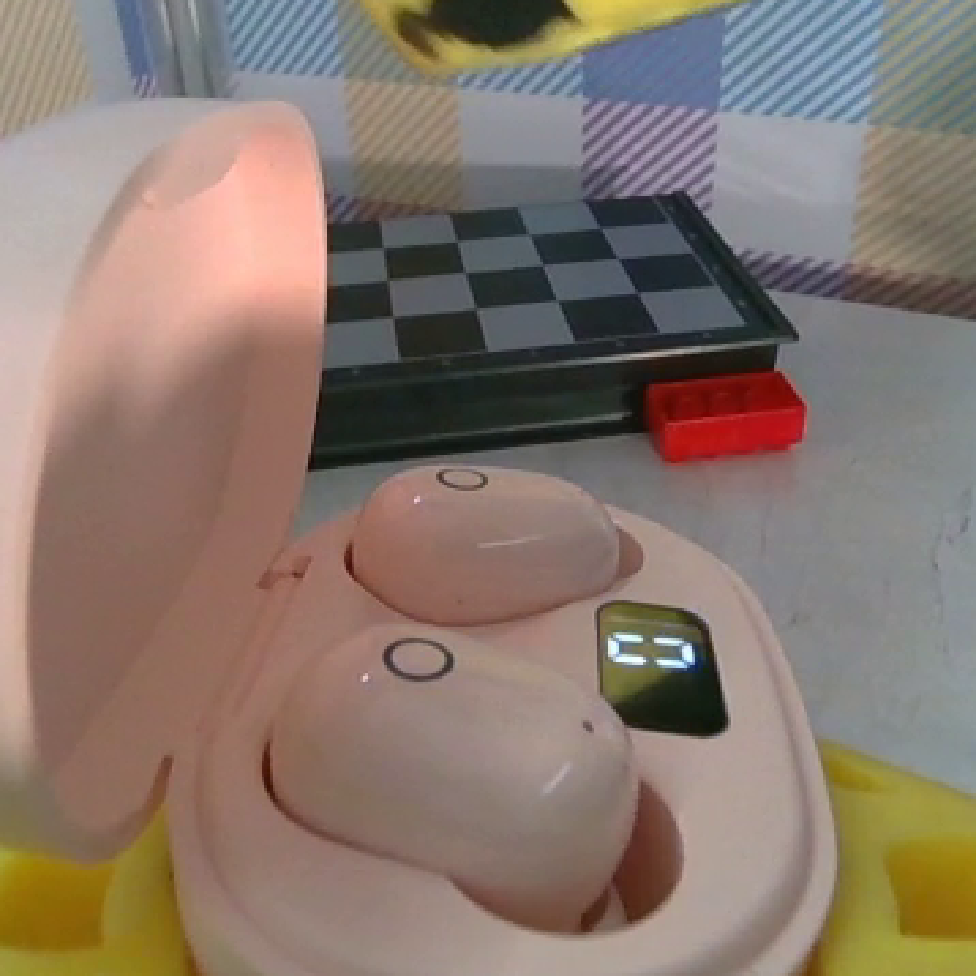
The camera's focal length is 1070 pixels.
Query: Should the camera pan right to bring the charging case seen at column 164, row 443 to the centre of the shot?
Result: no
Query: Hit the charging case seen at column 164, row 443 sideways toward the farthest side edge of the frame. Which way is that, left or right?
Result: right
